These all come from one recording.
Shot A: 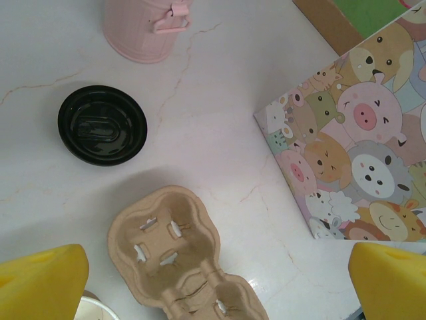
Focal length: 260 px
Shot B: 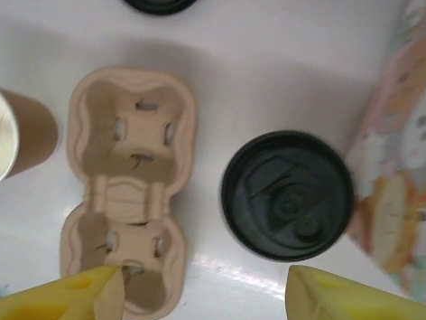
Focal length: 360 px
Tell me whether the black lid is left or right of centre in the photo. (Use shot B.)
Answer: right
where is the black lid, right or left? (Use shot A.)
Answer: left
